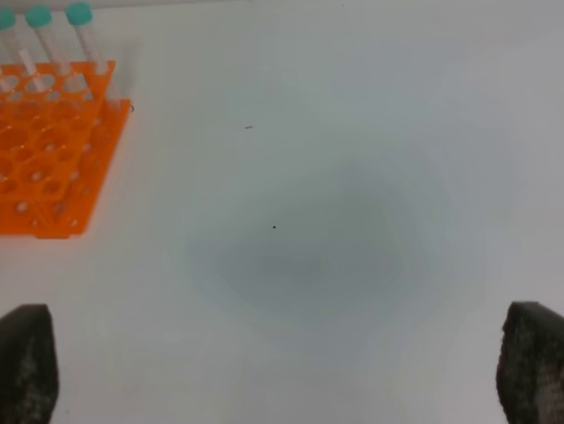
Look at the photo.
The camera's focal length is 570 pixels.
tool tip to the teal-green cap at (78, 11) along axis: 42 centimeters
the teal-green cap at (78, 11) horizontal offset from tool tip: 15 centimeters to the left
